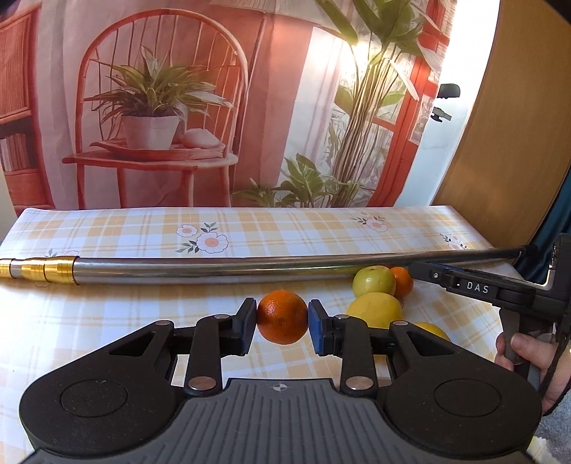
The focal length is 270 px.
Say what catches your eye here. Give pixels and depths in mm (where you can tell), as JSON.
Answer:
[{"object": "long metal pole", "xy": [250, 268], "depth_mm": 260}, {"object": "green apple", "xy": [373, 281], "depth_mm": 259}, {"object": "wooden panel", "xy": [500, 125]}, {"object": "lemon", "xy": [375, 309], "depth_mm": 215}]

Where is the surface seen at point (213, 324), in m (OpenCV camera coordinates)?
(-0.026, 0.032, 0.097)

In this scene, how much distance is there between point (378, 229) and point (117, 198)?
628mm

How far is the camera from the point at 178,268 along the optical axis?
0.790ft

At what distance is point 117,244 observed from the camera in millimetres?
278

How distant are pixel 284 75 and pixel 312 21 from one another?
14.4cm

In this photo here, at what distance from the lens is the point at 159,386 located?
0.182 ft

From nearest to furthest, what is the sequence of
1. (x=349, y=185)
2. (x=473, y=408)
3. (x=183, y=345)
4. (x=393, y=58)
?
(x=473, y=408)
(x=183, y=345)
(x=393, y=58)
(x=349, y=185)

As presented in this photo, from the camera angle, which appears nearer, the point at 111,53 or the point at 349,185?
the point at 111,53

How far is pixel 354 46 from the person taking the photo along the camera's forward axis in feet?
1.548

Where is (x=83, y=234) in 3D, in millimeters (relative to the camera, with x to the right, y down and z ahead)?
(-254, -9, 277)

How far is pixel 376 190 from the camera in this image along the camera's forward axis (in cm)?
73.1

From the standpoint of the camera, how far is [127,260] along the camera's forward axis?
0.230 m

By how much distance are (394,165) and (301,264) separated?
1.861 ft

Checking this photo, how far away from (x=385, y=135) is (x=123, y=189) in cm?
70.0

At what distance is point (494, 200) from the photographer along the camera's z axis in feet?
1.652

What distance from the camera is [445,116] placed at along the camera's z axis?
0.744 m

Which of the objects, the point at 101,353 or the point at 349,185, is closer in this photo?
the point at 101,353
